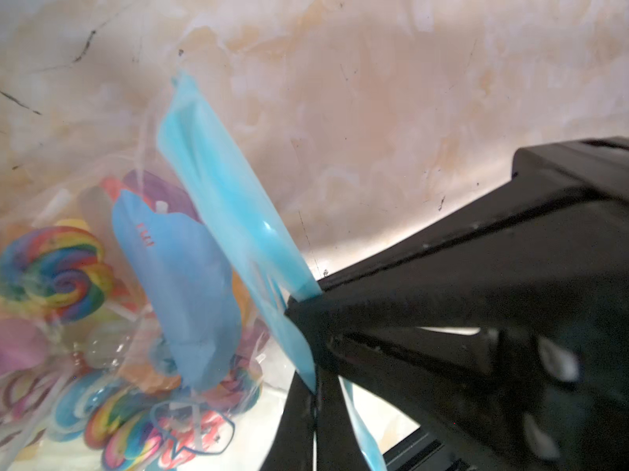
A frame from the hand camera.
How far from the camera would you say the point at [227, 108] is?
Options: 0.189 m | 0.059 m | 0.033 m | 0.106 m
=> 0.106 m
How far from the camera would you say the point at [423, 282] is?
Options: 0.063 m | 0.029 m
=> 0.063 m
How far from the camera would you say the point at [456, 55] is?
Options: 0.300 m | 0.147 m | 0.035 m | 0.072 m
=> 0.147 m
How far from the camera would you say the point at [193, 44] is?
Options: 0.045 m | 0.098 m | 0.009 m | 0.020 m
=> 0.098 m
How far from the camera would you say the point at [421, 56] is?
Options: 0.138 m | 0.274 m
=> 0.138 m
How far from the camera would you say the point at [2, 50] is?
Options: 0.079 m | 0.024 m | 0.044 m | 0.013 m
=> 0.079 m
